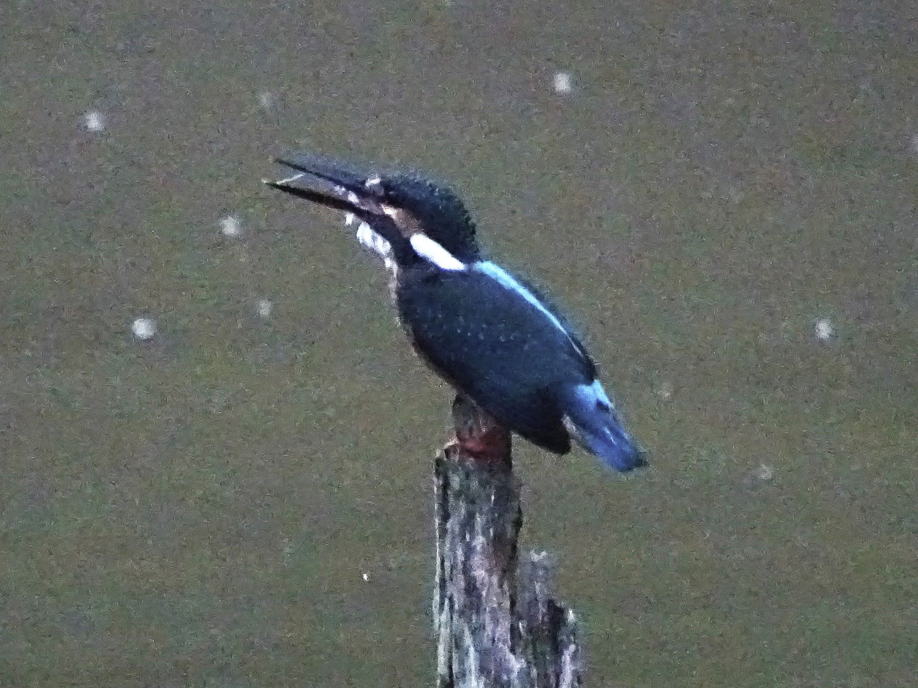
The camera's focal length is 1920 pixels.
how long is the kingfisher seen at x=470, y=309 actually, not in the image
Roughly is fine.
I'd guess 15 centimetres.
